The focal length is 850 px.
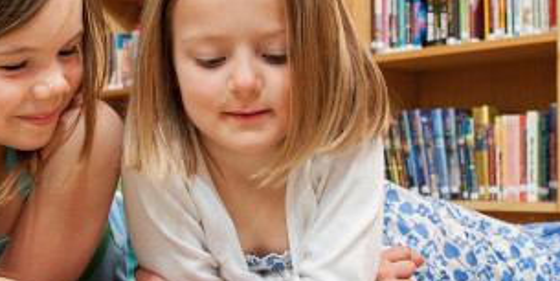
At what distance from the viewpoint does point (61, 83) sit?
87 centimetres

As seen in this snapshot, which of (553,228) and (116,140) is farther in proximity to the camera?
(553,228)

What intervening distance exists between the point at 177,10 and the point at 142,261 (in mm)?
302

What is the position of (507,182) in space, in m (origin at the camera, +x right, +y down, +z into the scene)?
(0.61, 0.11, 2.26)

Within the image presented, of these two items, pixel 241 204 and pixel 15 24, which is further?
pixel 241 204

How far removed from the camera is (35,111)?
867 mm

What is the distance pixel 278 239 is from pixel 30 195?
29 cm

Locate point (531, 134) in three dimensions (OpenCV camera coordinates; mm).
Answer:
(661, -14, 2215)

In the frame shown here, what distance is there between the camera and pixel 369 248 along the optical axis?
90 centimetres

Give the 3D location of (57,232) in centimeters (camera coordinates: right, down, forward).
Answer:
(-25, 10, 96)

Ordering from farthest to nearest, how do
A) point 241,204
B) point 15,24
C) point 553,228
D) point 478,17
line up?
point 478,17
point 553,228
point 241,204
point 15,24

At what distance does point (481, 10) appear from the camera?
92.2 inches

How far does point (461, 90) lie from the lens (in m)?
2.65

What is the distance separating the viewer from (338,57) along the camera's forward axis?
36.4 inches

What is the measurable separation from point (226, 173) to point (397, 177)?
157cm

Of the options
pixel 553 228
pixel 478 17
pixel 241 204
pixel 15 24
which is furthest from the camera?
pixel 478 17

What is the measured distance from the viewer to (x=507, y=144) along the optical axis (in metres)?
2.27

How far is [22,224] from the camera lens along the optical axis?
3.17ft

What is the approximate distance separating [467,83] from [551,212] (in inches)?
24.1

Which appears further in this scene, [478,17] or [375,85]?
[478,17]

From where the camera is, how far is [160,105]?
0.97 metres

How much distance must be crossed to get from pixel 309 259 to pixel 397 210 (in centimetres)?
34

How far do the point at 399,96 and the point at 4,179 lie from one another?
5.87 feet
